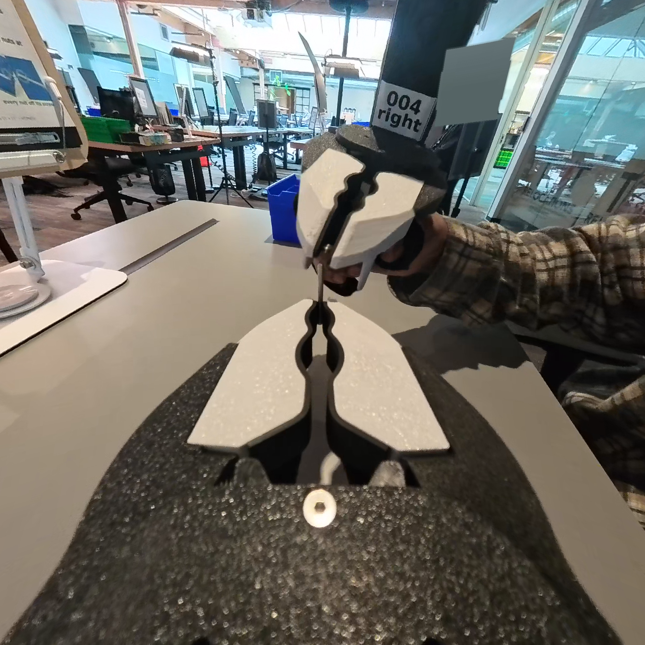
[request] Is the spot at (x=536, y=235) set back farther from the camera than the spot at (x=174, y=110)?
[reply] no
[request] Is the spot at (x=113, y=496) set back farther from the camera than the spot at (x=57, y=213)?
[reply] no
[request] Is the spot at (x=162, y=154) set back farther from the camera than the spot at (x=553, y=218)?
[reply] no
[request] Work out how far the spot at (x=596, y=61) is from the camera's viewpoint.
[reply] Judging by eye, the spot at (x=596, y=61) is 2.52 meters from the camera.
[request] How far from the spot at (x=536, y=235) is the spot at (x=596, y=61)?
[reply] distance from the spot at (x=596, y=61) to the spot at (x=536, y=235) is roughly 3.96 meters
